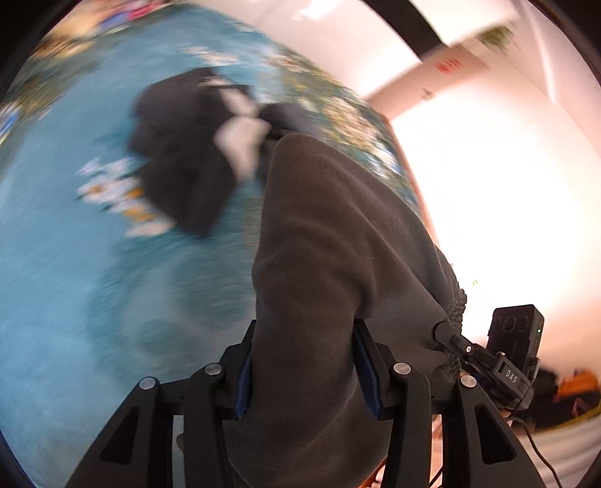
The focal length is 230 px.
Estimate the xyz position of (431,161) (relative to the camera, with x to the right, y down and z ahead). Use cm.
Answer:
(138.9, -110.7, 205.4)

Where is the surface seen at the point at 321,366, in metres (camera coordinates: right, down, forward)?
(0.007, 0.042, 0.088)

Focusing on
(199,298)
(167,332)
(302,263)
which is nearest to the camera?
(302,263)

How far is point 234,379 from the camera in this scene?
7.2 cm

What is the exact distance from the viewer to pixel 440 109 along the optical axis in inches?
76.71

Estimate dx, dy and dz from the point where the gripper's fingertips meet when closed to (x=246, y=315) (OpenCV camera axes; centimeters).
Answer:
(-8.3, 4.1, 19.4)

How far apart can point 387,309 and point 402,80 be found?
361.1 cm

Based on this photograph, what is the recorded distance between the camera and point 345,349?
0.320ft

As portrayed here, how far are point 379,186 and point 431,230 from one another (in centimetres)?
114.6

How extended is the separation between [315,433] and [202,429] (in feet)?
0.170

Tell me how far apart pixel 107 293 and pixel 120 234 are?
0.271ft

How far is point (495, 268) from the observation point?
4.936ft

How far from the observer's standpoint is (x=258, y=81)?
0.546 m

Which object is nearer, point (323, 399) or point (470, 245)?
point (323, 399)

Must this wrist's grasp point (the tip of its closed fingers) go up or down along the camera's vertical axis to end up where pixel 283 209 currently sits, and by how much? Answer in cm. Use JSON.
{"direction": "up", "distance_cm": 6.1}

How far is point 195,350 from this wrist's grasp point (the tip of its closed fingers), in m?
0.206

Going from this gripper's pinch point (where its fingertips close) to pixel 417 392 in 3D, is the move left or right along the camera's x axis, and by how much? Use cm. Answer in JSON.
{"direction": "right", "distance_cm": 3.8}

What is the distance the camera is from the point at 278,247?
103 mm

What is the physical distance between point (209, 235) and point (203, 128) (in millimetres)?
161

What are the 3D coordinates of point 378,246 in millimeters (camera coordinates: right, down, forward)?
(43, -10, 128)

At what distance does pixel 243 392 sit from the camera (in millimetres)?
71

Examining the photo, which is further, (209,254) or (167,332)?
(209,254)

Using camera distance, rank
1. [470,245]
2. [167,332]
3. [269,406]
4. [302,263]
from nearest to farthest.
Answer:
1. [269,406]
2. [302,263]
3. [167,332]
4. [470,245]

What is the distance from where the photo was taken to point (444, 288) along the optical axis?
18.4cm

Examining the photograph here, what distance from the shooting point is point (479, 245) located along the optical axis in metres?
1.633

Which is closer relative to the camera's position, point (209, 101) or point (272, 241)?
point (272, 241)

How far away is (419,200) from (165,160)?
1.201 m
